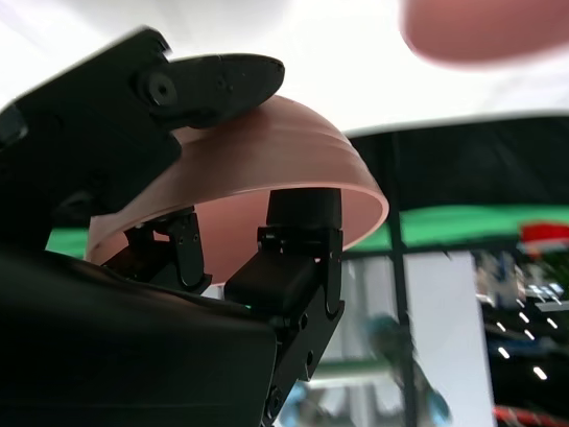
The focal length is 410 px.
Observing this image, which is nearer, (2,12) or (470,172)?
(2,12)

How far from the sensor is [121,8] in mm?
226

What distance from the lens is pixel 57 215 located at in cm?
7.2

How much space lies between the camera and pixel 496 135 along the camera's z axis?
2.231 ft

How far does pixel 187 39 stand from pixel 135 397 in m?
0.245

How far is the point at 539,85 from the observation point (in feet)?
1.284

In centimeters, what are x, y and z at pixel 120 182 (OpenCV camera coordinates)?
(-3.2, -0.6, 7.9)

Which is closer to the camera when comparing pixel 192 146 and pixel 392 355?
pixel 192 146

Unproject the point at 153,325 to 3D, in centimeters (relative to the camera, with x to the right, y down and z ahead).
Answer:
(-2.1, 1.8, 6.5)

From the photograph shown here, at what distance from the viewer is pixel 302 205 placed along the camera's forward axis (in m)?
0.128

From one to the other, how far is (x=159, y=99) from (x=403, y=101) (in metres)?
0.355

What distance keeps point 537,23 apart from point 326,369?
1091 millimetres

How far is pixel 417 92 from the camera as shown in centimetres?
37.9

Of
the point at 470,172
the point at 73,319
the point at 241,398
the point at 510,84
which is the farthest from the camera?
the point at 470,172

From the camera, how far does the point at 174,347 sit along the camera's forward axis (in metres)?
0.067

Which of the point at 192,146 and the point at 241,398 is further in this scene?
the point at 192,146

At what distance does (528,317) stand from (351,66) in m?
5.737

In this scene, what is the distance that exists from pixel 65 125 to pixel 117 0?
0.186 m

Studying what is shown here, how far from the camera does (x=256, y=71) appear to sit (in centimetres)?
10.8

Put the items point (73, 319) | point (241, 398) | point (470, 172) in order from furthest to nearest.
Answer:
1. point (470, 172)
2. point (241, 398)
3. point (73, 319)

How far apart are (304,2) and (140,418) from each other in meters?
0.235

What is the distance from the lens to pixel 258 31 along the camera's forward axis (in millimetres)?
261

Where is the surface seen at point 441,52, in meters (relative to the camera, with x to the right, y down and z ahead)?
(0.085, -0.087, 0.223)
